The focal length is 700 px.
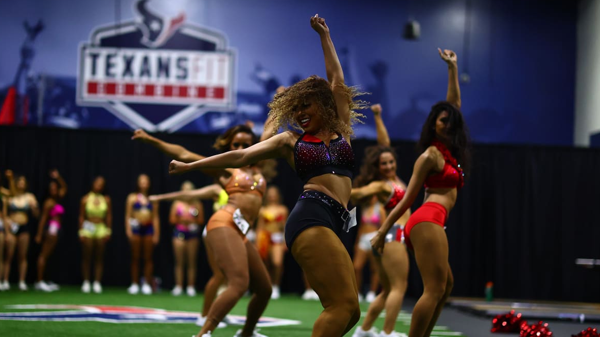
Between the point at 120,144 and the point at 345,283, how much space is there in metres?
9.36

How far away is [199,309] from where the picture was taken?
8.05 m

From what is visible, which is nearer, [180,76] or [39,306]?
[39,306]

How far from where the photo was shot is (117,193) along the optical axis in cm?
1170

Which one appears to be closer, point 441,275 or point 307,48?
point 441,275

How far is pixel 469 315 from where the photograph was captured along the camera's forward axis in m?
8.14

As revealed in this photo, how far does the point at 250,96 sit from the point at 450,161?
30.8ft

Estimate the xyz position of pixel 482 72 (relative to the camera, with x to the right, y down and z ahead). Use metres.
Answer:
(3.57, -1.88, 13.81)

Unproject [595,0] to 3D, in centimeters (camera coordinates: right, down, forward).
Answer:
(564, -321, 1352)

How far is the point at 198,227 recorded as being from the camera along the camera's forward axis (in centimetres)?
1094

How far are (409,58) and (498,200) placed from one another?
3.48 meters

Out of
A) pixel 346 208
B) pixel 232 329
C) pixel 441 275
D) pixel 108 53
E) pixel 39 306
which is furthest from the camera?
pixel 108 53

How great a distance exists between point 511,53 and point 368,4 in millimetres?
2979

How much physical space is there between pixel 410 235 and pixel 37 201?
8980mm

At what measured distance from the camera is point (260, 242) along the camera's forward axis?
420 inches

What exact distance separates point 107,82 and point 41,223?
11.2ft

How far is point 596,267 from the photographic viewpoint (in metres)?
11.3

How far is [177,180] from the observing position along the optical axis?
11.8 metres

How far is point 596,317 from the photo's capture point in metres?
7.58

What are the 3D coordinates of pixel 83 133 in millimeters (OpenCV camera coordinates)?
(-3591, -575, 11600)

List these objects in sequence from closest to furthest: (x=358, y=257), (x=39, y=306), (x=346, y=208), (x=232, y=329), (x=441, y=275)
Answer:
(x=346, y=208), (x=441, y=275), (x=232, y=329), (x=39, y=306), (x=358, y=257)

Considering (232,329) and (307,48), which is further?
(307,48)

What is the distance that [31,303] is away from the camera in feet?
25.4
